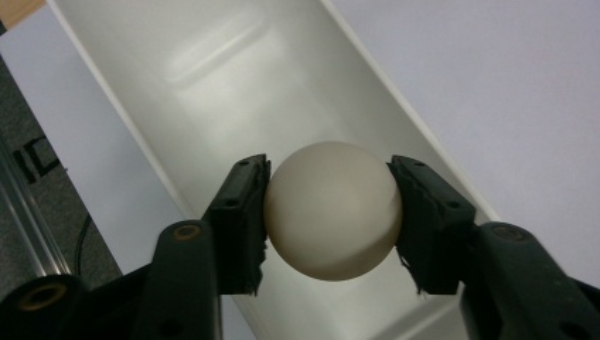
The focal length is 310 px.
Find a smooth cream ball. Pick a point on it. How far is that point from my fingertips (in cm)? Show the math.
Where the fingertips would meet: at (326, 190), depth ≈ 11.4 cm
Smooth cream ball: at (331, 197), depth ≈ 8.4 cm
Forward = object depth - fingertip depth = 8.4 - 11.4 = -3.0 cm
Right of the fingertips ≈ -0.1 cm
Down from the fingertips ≈ 0.0 cm
Distance = sqrt(forward^2 + right^2 + down^2) = sqrt((-3.0)^2 + (-0.1)^2 + 0.0^2) = 3.0 cm
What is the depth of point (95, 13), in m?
0.158
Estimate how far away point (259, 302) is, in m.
0.200
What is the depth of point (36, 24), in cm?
24.1
